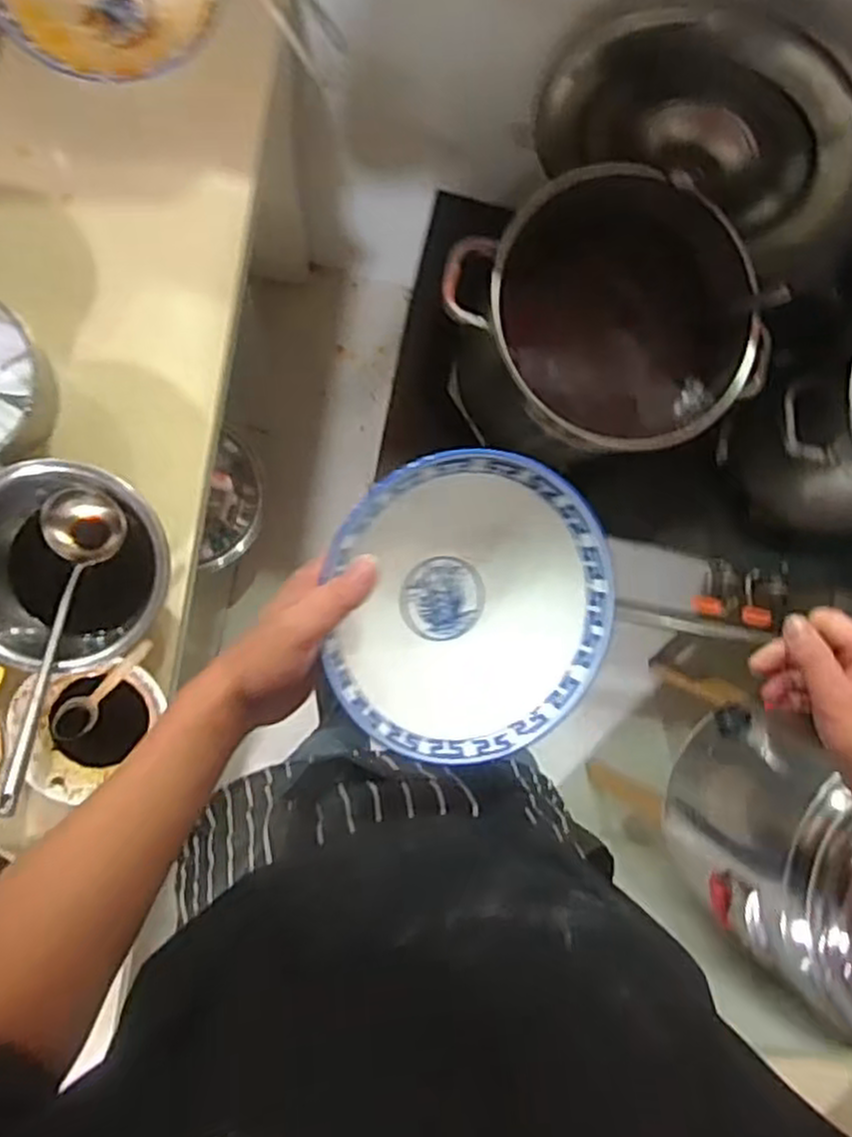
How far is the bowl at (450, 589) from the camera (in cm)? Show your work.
Edge pixels: (468, 450), (468, 765)
Real size ≈ 20.7 cm
Apparent size = 765 − 450 = 315 px
Focal length ≈ 760 px
Depth = focal length × real size / apparent size = 760 × 20.7 / 315 = 49.9 cm
